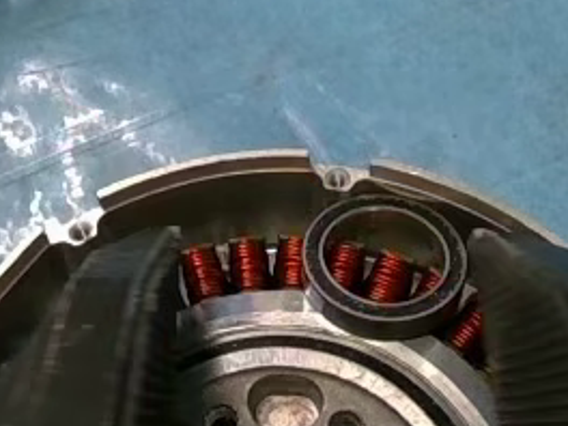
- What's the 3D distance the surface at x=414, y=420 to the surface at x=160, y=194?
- 0.042 metres
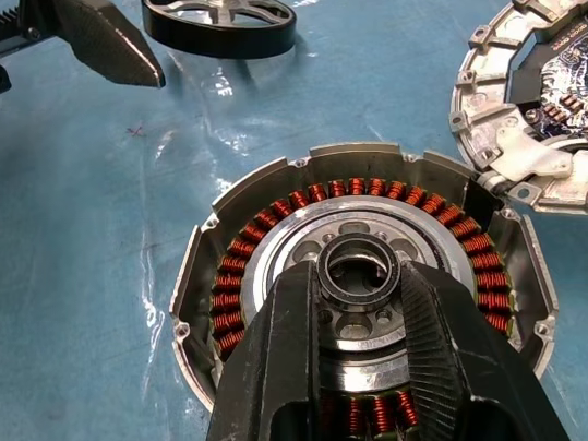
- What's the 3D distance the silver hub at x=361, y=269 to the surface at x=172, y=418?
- 0.072 metres
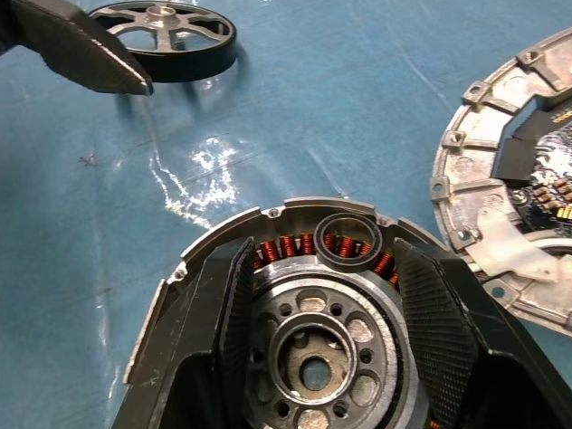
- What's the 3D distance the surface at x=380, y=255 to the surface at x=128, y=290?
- 0.097 metres
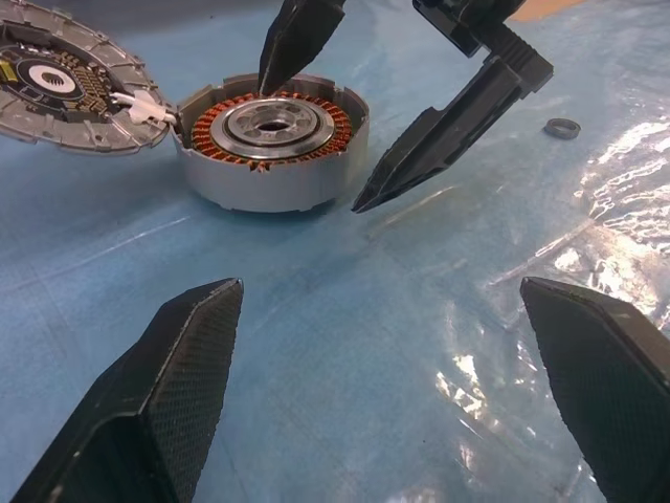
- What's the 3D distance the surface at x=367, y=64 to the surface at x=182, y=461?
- 0.334 metres
